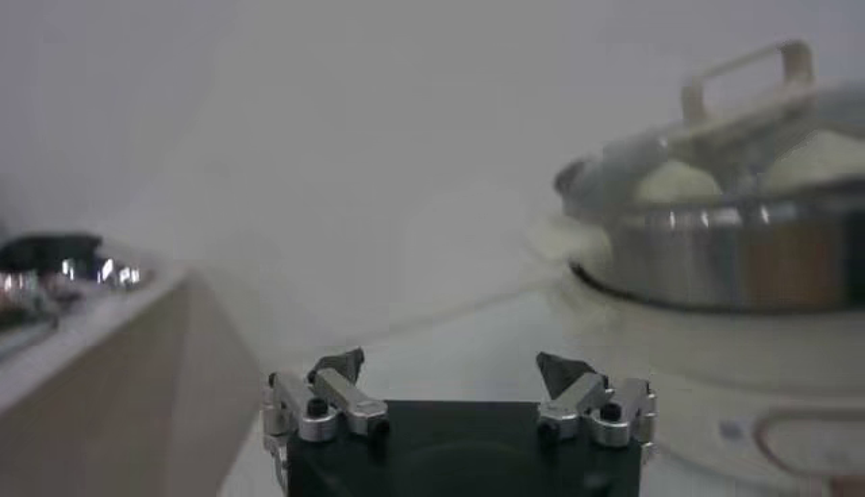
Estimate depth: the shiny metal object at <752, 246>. Roughly 23.9 centimeters.
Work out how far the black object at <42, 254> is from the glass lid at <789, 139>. Roughly 88.2 centimeters.
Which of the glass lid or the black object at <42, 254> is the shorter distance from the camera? The glass lid.
